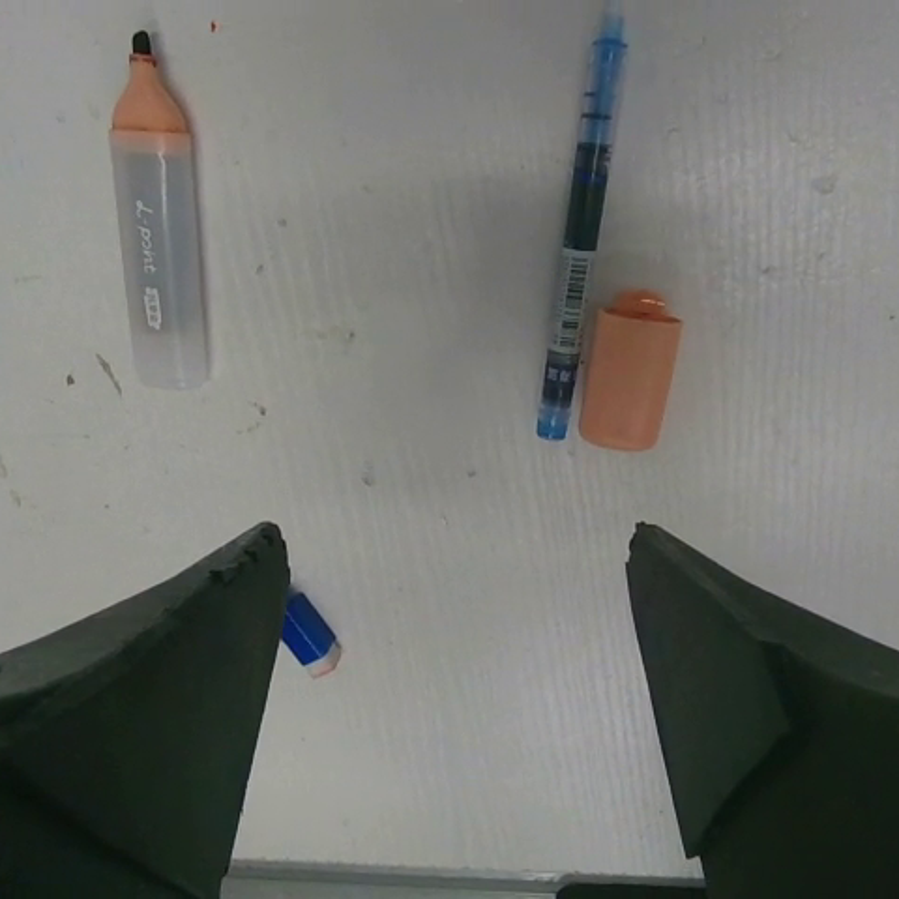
Compared with the jaws, the blue pen at pixel (598, 122) is off to the right.
The fingertips would come level with the blue pen at pixel (598, 122) after a forward move of 0.11 m.
The forward offset of the orange cap at pixel (632, 366) from the gripper's fingertips along the approach axis is 0.07 m.
In the photo, the orange cap at pixel (632, 366) is found to the right of the gripper.
